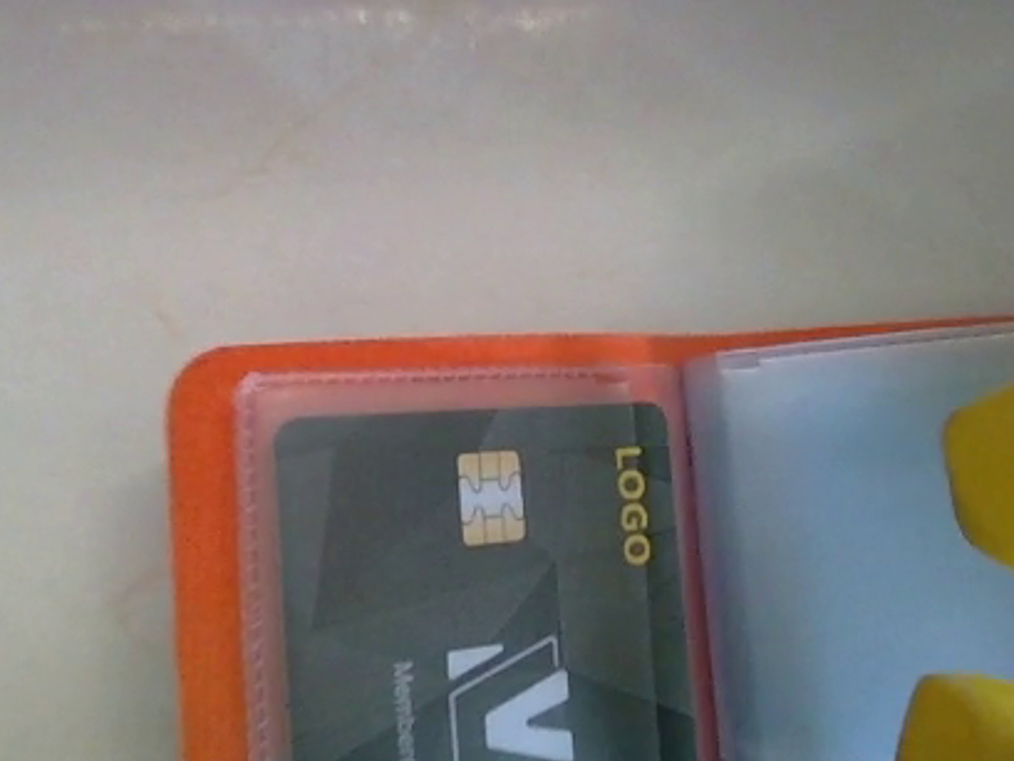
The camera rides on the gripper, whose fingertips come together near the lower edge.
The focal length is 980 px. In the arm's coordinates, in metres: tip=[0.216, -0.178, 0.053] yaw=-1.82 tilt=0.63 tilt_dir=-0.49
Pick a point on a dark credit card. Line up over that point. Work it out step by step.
Dark credit card: pixel (457, 593)
Spot straight below the gripper: (412, 698)
Offset right in the picture ≈ 0.005 m
Offset up in the picture ≈ 0.012 m
Picture right, in the arm's axes = (cos(yaw), sin(yaw)) = (cos(-1.82), sin(-1.82)) = (-0.247, -0.969)
Picture up, in the arm's axes = (-sin(yaw), cos(yaw)) = (0.969, -0.247)
Move = offset right × picture right + offset up × picture up = 0.005 × (-0.247, -0.969) + 0.012 × (0.969, -0.247) = (0.010, -0.008) m
Target = tip + move = (0.216, -0.178) + (0.010, -0.008) = (0.226, -0.186) m
Length of the move = √(0.010² + (-0.008)²) = 0.013 m
Lined up before the move (within 0.02 m)? 0.013 < 0.02, so yes
